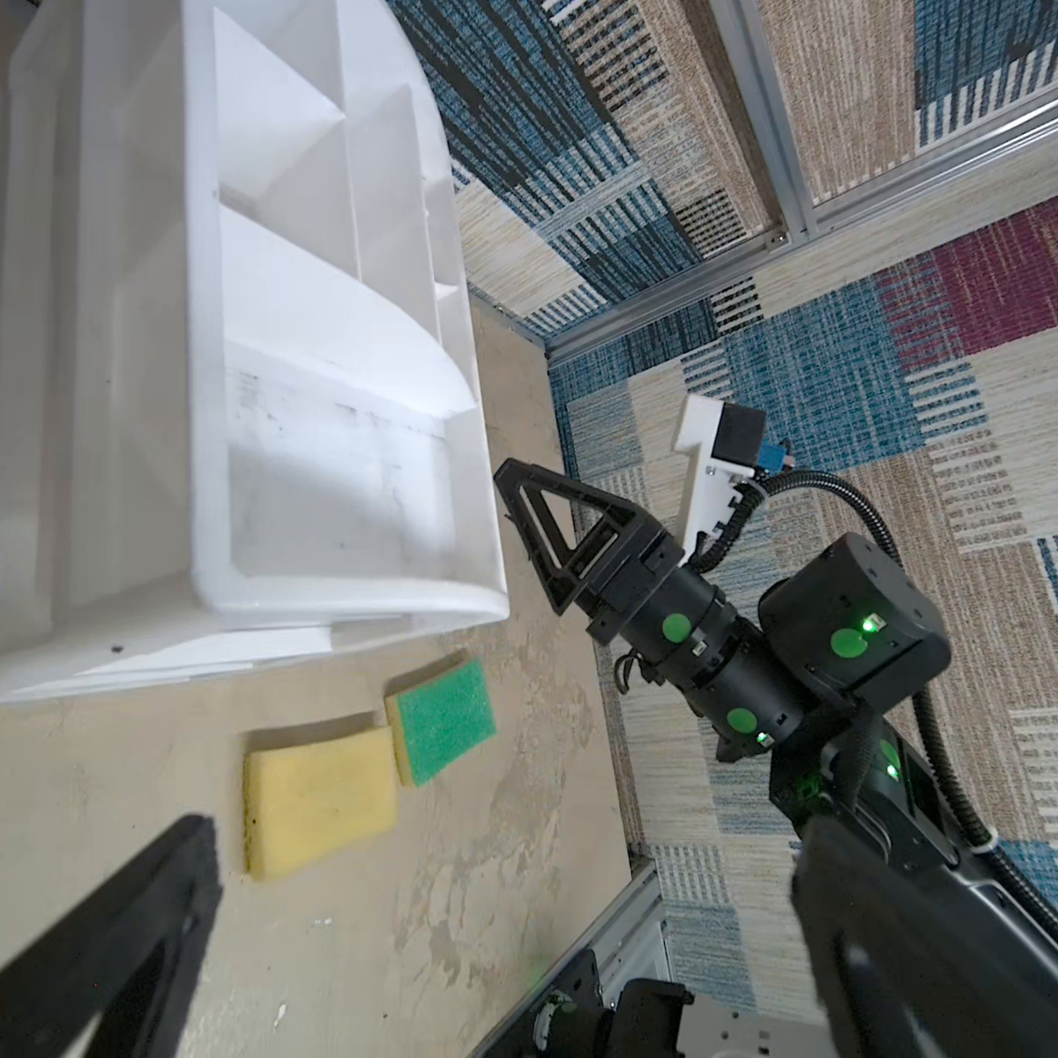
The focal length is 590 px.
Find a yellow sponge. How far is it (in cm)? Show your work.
Location: (322, 791)
Opposite edges: (246, 818), (396, 788)
Apparent size = √((396 − 246)² + (818 − 788)²) = 153 px
True size ≈ 11.1 cm
Distance = focal length × true size / apparent size = 590 × 11.1 / 153 = 42.8 cm
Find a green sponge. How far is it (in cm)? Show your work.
Location: (439, 714)
Opposite edges: (424, 684), (457, 757)
Apparent size = √((457 − 424)² + (757 − 684)²) = 80 px
True size ≈ 7.0 cm
Distance = focal length × true size / apparent size = 590 × 7.0 / 80 = 51.6 cm
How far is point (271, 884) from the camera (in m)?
0.382
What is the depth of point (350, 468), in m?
0.233
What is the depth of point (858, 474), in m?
0.725
